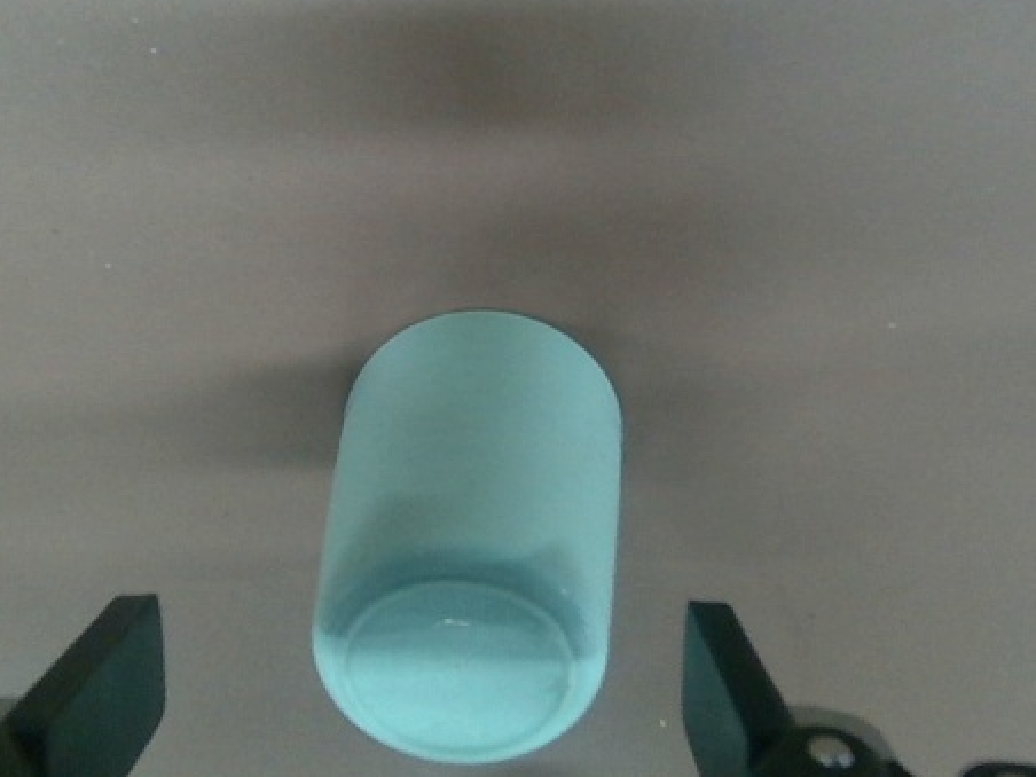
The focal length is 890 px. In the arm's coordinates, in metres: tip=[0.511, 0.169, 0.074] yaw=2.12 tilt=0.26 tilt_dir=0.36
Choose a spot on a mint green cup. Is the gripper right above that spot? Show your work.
Mint green cup: at (466, 551)
Where the gripper would land: (433, 622)
Gap right in the image ≈ 0.006 m
Gap up in the image ≈ 0.016 m
Image right, in the arm's axes = (cos(yaw), sin(yaw)) = (cos(2.12), sin(2.12)) = (-0.522, 0.853)
Image up, in the arm's axes = (-sin(yaw), cos(yaw)) = (-0.853, -0.522)
Move = gap right × image right + gap up × image up = 0.006 × (-0.522, 0.853) + 0.016 × (-0.853, -0.522) = (-0.017, -0.003) m
Target = tip + move = (0.511, 0.169) + (-0.017, -0.003) = (0.494, 0.166) m
Length of the move = √((-0.017)² + (-0.003)²) = 0.017 m
Lined up (within 0.02 m)? 0.017 < 0.02, so yes
